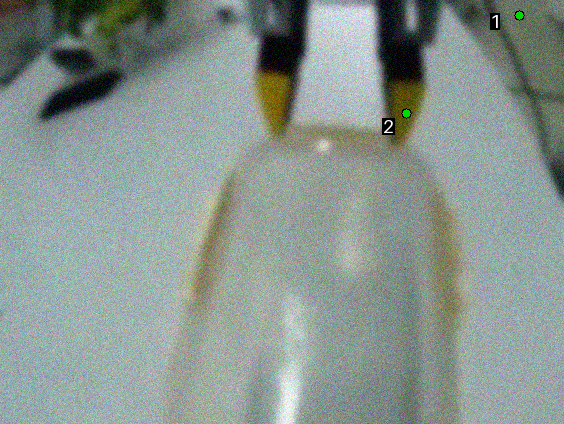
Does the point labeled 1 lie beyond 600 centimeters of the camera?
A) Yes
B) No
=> B) No
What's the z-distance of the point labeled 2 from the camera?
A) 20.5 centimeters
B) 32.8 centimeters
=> A) 20.5 centimeters
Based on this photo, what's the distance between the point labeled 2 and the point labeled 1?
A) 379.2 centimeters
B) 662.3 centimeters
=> A) 379.2 centimeters
